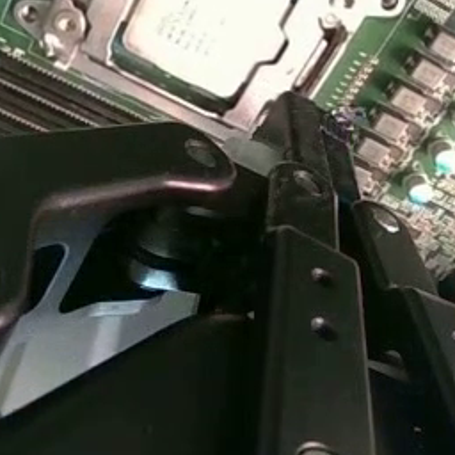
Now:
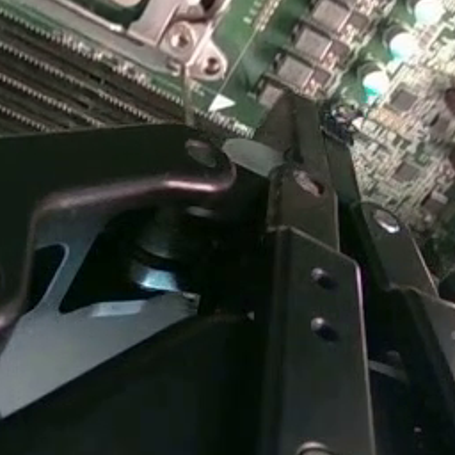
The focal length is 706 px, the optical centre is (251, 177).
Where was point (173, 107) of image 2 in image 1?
hidden
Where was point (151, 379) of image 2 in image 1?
on the gripper
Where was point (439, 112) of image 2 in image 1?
out of view
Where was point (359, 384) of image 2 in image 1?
on the gripper
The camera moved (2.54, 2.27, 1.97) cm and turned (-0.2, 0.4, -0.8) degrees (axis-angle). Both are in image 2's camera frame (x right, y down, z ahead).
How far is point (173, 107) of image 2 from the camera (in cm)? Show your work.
Same point in image 1: hidden, so can't triangulate
Depth by eye ≈ 22.4 cm
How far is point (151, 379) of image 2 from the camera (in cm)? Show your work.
Same point in image 1: it moves with the camera, so can't triangulate
Depth by eye ≈ 7.4 cm
